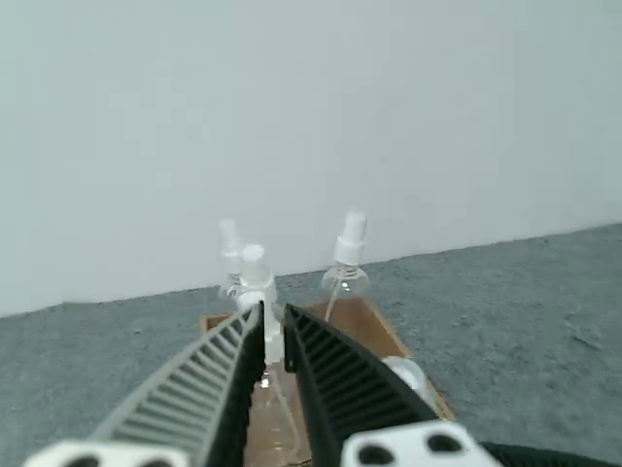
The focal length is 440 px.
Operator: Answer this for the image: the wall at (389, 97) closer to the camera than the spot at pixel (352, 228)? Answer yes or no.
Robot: No.
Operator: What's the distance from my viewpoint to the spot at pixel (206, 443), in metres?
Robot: 0.075 m.
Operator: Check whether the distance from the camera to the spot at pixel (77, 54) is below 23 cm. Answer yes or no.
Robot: No.
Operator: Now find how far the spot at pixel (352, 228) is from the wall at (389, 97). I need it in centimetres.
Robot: 23.8 cm.
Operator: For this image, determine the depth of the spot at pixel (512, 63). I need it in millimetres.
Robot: 551 mm.
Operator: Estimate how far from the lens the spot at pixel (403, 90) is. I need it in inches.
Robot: 20.3 in.
